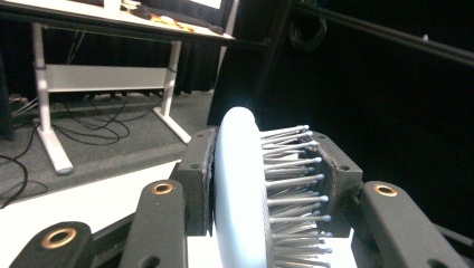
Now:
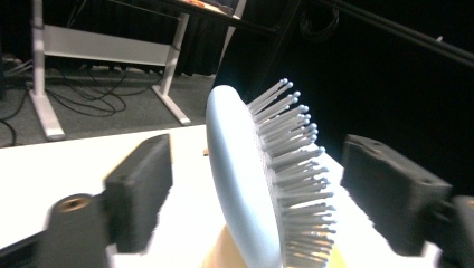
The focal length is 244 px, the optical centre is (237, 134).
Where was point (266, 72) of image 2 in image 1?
[262, 84]
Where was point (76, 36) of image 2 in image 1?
[76, 71]
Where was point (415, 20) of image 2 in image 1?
[400, 21]
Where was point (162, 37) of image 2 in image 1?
[159, 61]
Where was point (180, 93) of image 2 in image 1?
[181, 112]
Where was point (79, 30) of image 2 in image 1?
[79, 65]
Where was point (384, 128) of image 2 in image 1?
[383, 129]
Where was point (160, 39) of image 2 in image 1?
[157, 63]
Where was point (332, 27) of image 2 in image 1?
[321, 35]
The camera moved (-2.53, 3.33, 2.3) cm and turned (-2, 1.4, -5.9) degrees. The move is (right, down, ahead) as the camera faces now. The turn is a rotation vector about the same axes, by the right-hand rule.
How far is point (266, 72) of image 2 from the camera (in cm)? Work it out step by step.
In image 1: (262, 84)
Lens distortion: small
Without the rotation = (262, 84) rotated by (2, -1.4, 5.9) degrees = (262, 78)
Disparity in y = 78 − 72 = 6 px, too small to triangulate
Depth by eye ≈ 141.2 cm
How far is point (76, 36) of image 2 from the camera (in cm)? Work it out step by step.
In image 1: (76, 71)
Lens distortion: small
Without the rotation = (76, 71) rotated by (2, -1.4, 5.9) degrees = (73, 44)
Disparity in y = 44 − 36 = 8 px, too small to triangulate
Depth by eye ≈ 125.0 cm
